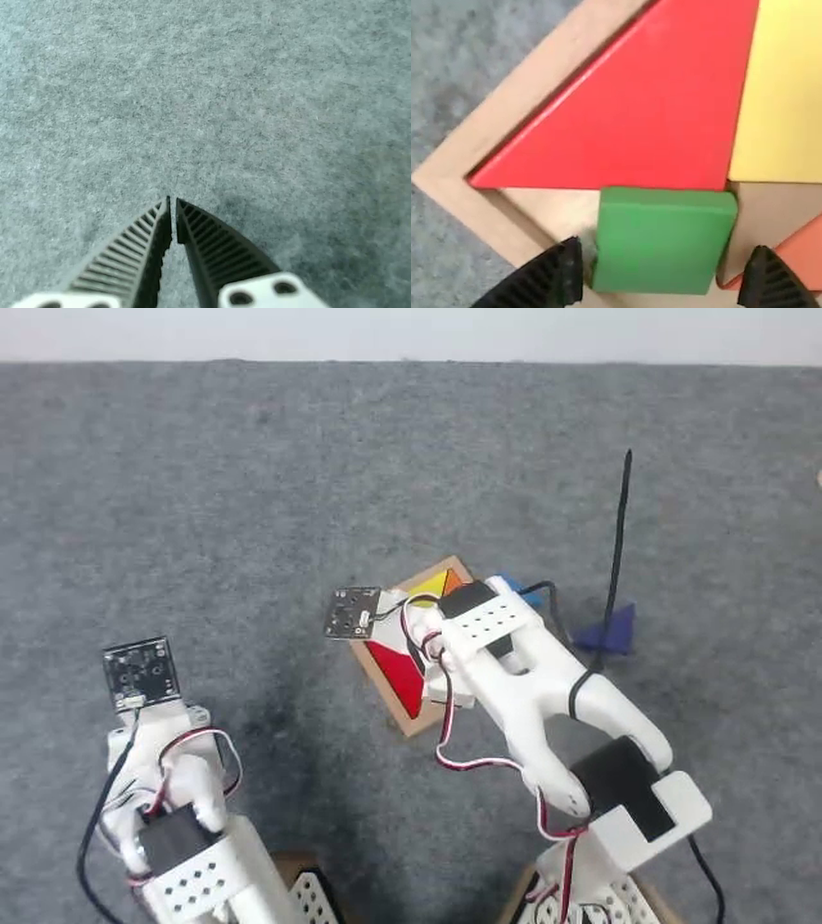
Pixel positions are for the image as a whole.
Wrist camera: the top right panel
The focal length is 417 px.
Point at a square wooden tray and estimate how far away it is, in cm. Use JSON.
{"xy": [490, 219], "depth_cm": 11.9}
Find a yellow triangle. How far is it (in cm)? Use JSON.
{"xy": [815, 92], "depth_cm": 10.8}
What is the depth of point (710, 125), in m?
0.11
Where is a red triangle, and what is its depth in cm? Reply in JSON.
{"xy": [657, 102], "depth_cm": 10.7}
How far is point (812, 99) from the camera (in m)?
0.11
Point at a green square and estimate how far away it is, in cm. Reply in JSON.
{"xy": [664, 238], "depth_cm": 11.7}
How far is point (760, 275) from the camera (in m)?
0.11
